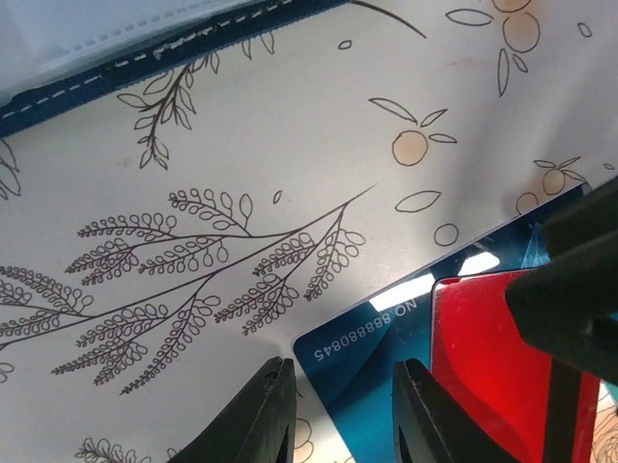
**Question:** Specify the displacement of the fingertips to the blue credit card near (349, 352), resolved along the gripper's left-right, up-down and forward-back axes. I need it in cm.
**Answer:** 0.1 centimeters right / 0.3 centimeters up / 0.6 centimeters forward.

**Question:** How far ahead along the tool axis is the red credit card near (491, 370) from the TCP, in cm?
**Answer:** 1.3 centimeters.

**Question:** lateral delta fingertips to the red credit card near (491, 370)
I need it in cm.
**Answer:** 3.9 centimeters right.

